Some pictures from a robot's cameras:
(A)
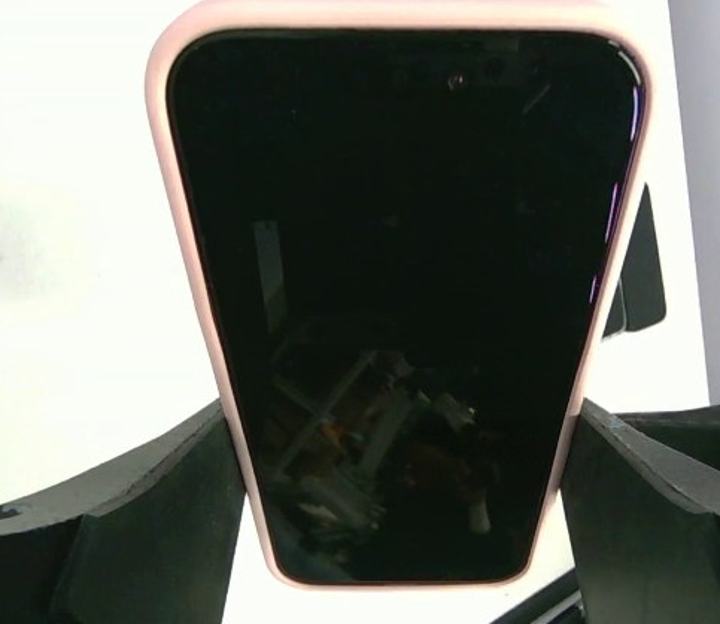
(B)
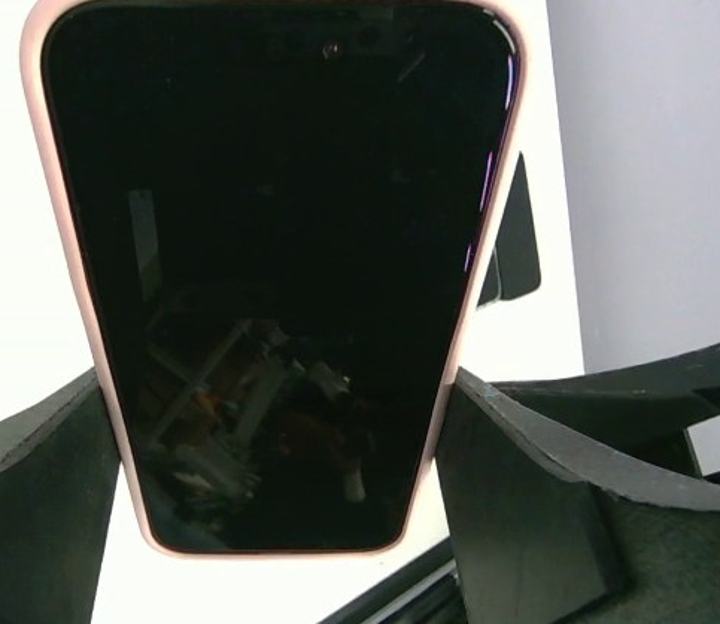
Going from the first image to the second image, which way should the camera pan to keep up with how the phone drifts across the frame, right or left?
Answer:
Left.
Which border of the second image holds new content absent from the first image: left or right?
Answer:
Right.
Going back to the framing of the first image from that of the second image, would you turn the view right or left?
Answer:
Left.
